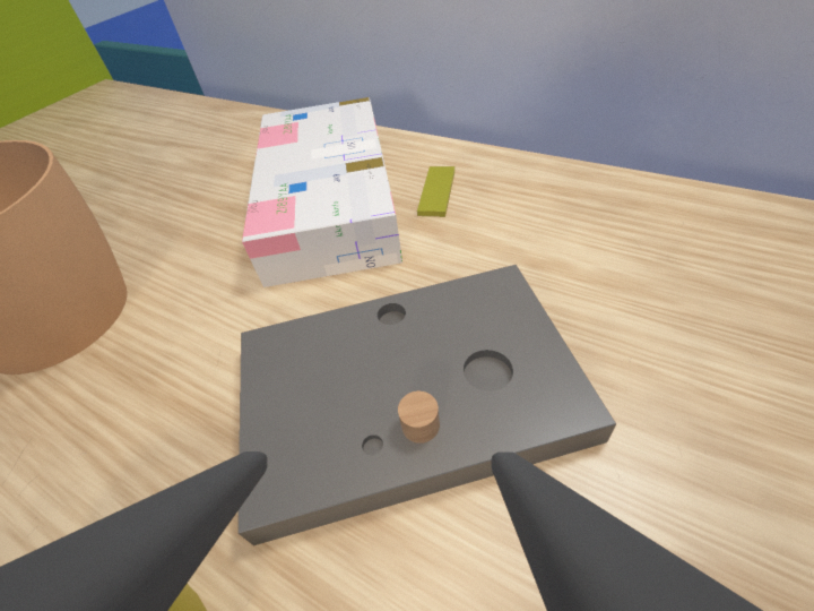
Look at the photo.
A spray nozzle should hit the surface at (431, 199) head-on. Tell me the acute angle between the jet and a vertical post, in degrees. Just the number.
0
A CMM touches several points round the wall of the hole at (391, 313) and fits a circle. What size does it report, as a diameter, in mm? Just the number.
20
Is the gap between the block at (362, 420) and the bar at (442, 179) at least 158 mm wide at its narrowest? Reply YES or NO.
NO.
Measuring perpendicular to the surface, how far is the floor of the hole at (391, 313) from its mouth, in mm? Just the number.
9
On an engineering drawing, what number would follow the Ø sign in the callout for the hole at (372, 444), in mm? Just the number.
12
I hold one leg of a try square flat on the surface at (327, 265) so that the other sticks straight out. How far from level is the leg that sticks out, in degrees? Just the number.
0
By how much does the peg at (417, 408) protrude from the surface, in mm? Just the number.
19
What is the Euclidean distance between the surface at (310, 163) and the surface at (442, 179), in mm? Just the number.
132
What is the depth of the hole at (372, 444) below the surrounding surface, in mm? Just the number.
5
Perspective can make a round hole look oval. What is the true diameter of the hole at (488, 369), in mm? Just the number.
31
